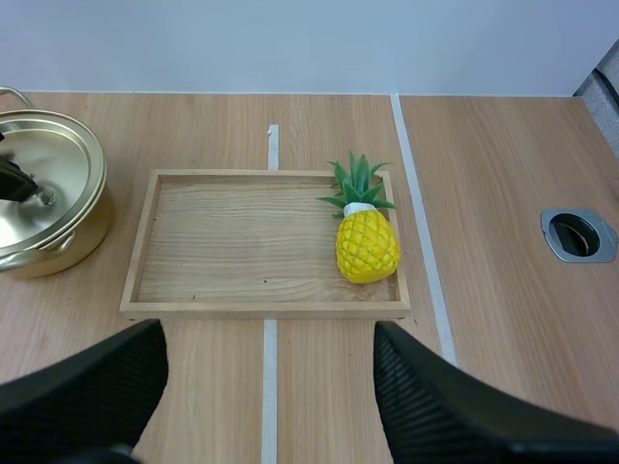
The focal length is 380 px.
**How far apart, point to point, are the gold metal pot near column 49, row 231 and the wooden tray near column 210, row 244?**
5.4 inches.

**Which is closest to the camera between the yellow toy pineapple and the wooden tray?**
The yellow toy pineapple.

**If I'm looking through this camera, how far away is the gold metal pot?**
12.2 inches.

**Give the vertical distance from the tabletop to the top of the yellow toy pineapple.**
2.7 inches.

